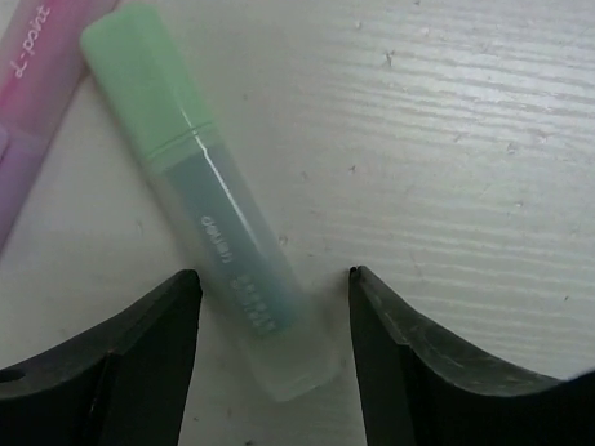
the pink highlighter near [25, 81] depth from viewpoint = 0.141 meters.
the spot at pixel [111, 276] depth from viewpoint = 0.152 meters.
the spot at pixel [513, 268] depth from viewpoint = 0.149 meters.
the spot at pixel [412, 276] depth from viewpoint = 0.150 meters.
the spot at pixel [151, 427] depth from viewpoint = 0.098 meters.
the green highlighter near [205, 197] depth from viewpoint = 0.139 meters.
